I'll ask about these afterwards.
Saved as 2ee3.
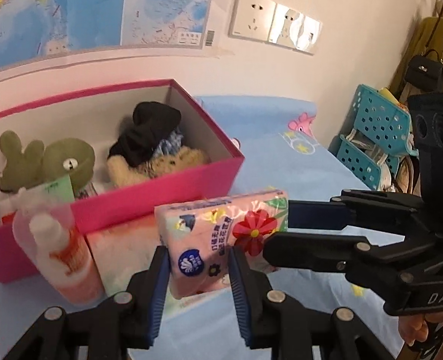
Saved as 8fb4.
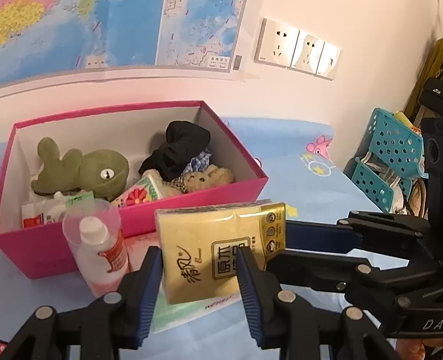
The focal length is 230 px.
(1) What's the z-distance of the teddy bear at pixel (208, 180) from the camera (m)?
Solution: 0.294 metres
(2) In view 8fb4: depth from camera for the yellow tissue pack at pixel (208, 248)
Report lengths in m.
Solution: 0.115 metres
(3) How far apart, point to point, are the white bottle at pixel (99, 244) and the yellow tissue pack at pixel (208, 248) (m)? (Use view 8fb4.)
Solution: 0.074 metres
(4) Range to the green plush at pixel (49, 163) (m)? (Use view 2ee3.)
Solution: 0.201 metres
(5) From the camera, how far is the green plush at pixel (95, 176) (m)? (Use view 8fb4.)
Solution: 0.240 metres
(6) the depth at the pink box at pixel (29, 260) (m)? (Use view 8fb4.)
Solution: 0.157 metres
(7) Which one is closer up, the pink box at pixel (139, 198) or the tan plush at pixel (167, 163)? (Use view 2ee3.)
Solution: The pink box
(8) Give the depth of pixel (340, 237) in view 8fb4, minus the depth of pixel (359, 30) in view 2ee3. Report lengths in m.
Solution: -0.358 metres
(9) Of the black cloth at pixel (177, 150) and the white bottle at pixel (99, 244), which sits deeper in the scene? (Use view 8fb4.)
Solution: The black cloth
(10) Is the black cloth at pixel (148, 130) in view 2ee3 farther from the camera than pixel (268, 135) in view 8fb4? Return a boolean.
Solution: False
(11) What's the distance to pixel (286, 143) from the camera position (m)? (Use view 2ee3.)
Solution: 0.475 metres
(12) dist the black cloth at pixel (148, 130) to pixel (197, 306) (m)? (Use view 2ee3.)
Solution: 0.189 metres
